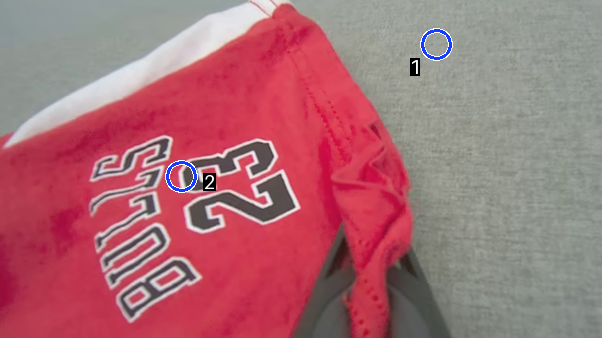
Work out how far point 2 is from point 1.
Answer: about 12.1 cm
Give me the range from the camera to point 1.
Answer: about 16.0 cm
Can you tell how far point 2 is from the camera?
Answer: about 12.7 cm
